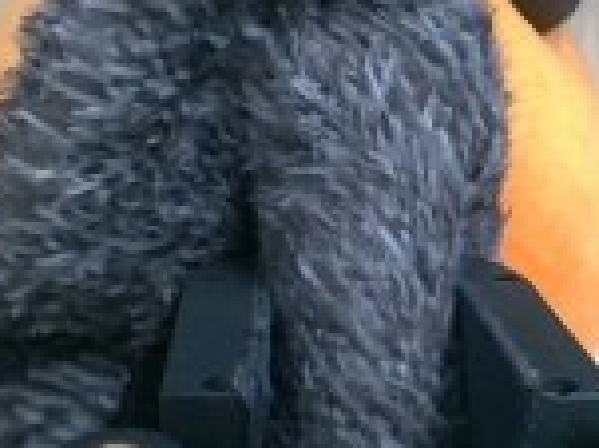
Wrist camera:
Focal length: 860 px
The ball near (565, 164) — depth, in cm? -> About 13.2 cm.
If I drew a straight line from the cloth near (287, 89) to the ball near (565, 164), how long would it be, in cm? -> That's roughly 5.9 cm.
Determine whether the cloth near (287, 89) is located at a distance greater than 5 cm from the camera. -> yes
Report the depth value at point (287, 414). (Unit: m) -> The depth is 0.088 m.
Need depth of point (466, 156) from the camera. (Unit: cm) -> Point (466, 156) sits about 9.2 cm away.
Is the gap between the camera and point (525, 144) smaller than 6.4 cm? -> no
